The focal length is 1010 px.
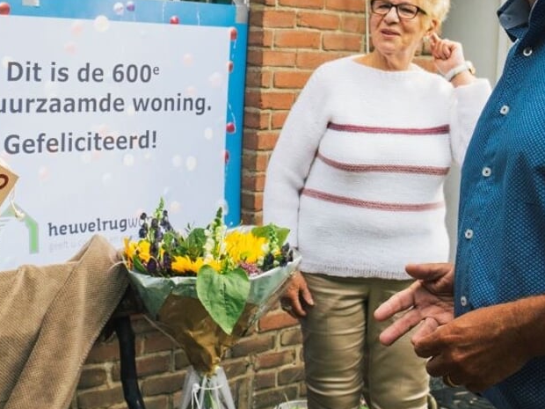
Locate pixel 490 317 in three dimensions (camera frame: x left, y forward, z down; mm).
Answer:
(-321, 1594, 165)

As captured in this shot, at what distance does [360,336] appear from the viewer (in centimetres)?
350

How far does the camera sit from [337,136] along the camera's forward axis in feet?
11.2

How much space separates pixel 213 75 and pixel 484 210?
2239 mm

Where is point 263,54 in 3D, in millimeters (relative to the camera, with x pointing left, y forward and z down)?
(40, 3978, -589)

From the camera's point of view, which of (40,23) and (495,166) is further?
(40,23)

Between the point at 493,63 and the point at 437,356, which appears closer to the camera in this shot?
the point at 437,356

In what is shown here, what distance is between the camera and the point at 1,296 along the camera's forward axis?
120 inches

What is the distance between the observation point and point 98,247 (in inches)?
127

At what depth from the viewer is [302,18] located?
411 centimetres

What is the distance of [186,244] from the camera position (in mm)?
3142

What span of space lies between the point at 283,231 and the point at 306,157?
1.18ft

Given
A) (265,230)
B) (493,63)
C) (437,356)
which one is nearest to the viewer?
(437,356)

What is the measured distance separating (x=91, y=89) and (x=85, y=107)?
0.23 feet

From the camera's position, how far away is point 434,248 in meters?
3.48

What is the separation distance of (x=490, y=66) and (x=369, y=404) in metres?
2.60

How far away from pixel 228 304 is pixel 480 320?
1.48 meters

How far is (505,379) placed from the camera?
1684 millimetres

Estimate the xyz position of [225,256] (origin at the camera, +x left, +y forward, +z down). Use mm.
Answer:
(147, 3103, 154)

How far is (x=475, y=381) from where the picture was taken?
1.65 metres

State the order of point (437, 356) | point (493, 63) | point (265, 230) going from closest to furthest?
point (437, 356) → point (265, 230) → point (493, 63)

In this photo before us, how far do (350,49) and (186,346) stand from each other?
1706 mm
